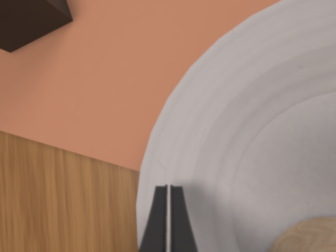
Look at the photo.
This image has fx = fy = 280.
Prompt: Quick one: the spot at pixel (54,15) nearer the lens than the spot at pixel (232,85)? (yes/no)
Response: no

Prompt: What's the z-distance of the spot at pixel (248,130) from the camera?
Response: Estimated at 0.141 m.

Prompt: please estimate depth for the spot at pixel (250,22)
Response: Roughly 0.127 m from the viewpoint.

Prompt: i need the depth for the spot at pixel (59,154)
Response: Approximately 0.173 m.

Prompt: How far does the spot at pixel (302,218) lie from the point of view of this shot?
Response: It's about 0.134 m away.

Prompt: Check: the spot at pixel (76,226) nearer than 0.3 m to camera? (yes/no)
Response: yes

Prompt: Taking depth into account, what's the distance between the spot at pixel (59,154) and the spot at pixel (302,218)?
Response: Just about 0.140 m.

